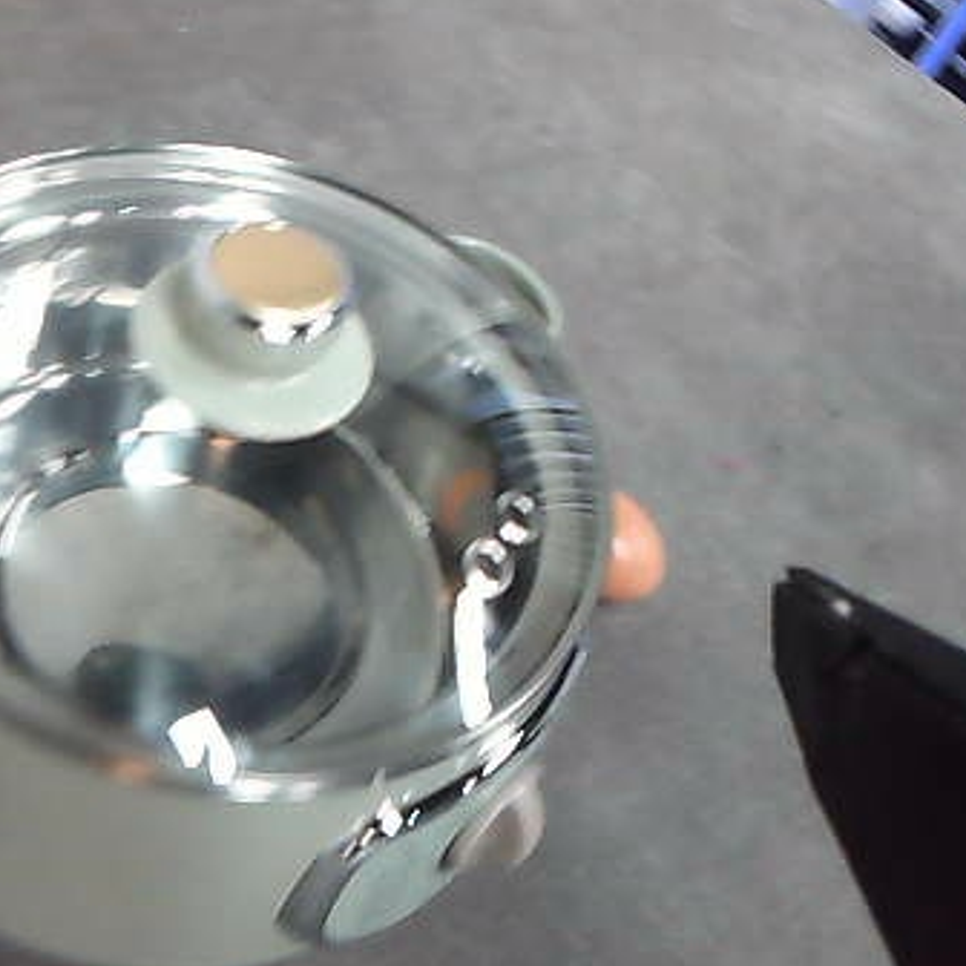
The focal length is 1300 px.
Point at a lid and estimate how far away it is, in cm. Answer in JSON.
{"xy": [211, 467], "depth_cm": 51.4}
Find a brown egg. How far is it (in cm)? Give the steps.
Position in the image: (639, 553)
Opposite edges: (631, 599), (642, 508)
Span in the image = √((642 - 631)² + (599 - 508)²) = 92 px
Actual span ≈ 3.9 cm
Distance from the camera = focal length · actual span / span in the image = 1300 · 3.9 / 92 = 55.1 cm
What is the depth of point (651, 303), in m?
0.71
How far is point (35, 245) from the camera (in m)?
0.43
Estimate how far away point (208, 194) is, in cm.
46.7
